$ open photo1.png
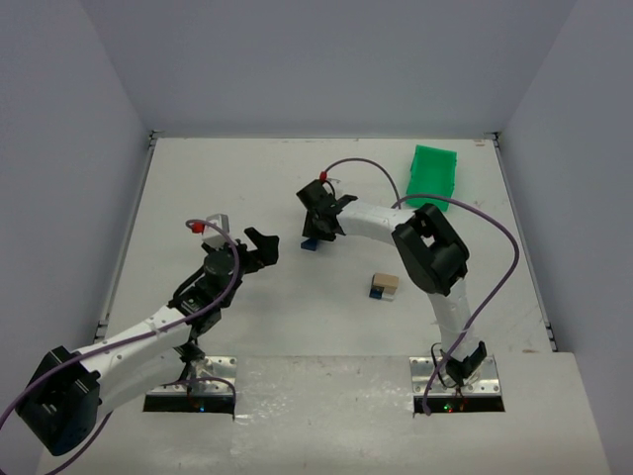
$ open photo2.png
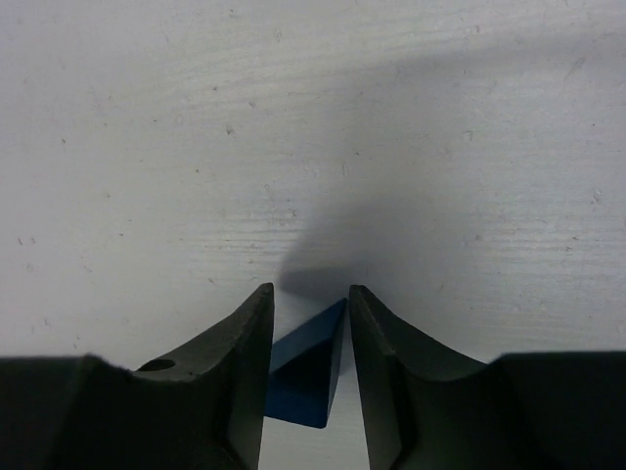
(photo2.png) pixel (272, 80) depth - 12.4 centimetres
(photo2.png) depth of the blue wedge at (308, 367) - 13.5 centimetres
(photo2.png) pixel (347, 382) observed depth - 16.0 centimetres
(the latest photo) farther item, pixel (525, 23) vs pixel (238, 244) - pixel (238, 244)
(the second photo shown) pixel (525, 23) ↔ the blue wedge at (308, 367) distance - 12.4 centimetres
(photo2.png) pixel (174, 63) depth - 13.0 centimetres
